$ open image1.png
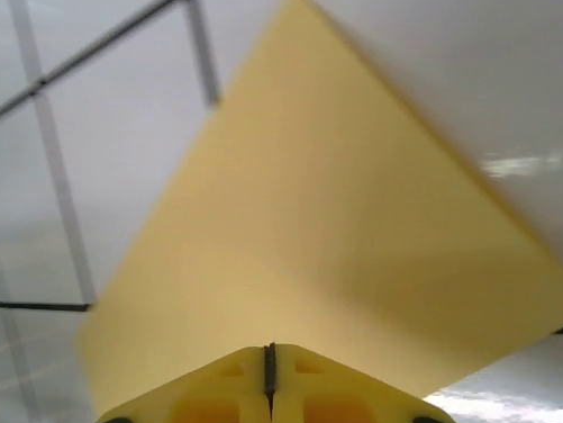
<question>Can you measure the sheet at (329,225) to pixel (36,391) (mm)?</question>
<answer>229 millimeters.</answer>
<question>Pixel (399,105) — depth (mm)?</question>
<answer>100 millimeters.</answer>
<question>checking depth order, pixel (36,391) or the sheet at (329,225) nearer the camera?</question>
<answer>The sheet at (329,225).</answer>
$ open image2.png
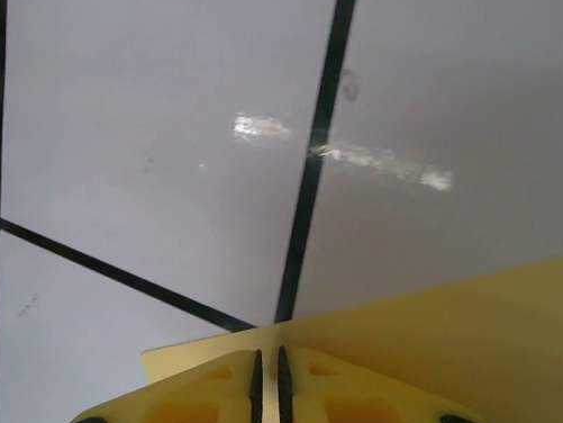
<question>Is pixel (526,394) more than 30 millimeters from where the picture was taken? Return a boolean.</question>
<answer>True</answer>
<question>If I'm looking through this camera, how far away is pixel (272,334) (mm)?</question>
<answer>98 millimeters.</answer>
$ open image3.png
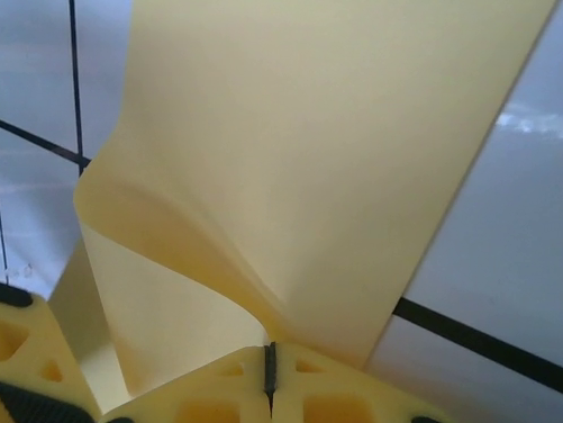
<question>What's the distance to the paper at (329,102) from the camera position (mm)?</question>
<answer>81 millimeters.</answer>
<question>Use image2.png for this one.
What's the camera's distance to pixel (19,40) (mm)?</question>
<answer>120 millimeters.</answer>
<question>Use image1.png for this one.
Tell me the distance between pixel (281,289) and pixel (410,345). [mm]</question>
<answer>39 millimeters.</answer>
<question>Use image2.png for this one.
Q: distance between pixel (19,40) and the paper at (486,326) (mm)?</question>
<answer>135 millimeters.</answer>
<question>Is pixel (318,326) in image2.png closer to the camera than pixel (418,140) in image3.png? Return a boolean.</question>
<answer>False</answer>
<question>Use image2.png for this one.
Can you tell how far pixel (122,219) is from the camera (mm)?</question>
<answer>112 millimeters.</answer>
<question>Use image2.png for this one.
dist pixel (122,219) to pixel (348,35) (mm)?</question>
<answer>70 millimeters.</answer>
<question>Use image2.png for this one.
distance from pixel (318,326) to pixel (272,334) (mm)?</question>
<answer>11 millimeters.</answer>
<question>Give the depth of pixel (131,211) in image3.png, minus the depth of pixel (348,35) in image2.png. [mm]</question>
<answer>45 millimeters.</answer>
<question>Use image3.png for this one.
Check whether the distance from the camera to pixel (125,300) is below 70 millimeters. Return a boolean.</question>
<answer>False</answer>
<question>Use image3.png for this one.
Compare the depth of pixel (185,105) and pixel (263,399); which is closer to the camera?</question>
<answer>Pixel (263,399).</answer>
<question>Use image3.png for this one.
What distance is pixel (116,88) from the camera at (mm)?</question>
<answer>127 millimeters.</answer>
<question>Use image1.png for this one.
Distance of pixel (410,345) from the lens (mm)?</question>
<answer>110 millimeters.</answer>
